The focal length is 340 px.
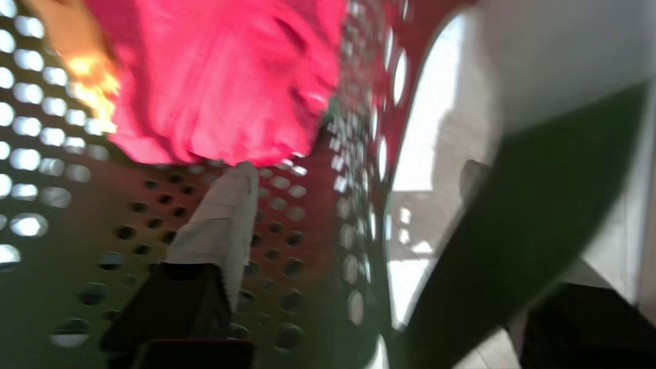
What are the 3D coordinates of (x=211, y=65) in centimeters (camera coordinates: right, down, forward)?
(-9.4, -9.6, 27.7)

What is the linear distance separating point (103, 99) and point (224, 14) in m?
0.133

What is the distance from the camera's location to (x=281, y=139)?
33.9 cm

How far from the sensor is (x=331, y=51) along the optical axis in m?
0.306

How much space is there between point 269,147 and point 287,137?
0.83 inches

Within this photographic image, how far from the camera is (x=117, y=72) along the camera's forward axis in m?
0.283

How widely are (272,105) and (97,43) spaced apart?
0.463 ft

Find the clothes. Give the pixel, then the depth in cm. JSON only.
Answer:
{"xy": [213, 74], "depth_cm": 28.2}

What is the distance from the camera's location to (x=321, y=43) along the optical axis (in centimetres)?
29.9

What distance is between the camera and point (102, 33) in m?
0.262

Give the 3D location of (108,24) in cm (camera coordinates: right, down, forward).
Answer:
(-16.4, -12.0, 25.7)

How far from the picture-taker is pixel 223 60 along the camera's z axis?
27.6 cm

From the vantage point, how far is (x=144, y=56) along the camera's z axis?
27.3cm

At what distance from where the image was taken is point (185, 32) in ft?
0.861

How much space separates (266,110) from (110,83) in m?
0.131
